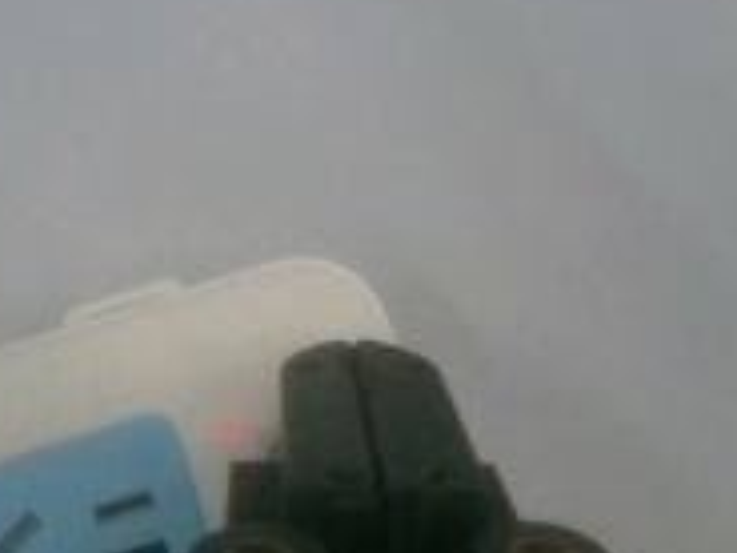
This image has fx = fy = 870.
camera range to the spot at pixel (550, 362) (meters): 0.151
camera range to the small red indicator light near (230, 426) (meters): 0.113
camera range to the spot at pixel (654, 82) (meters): 0.168
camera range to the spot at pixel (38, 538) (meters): 0.105
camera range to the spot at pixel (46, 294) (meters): 0.143
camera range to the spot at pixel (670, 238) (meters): 0.160
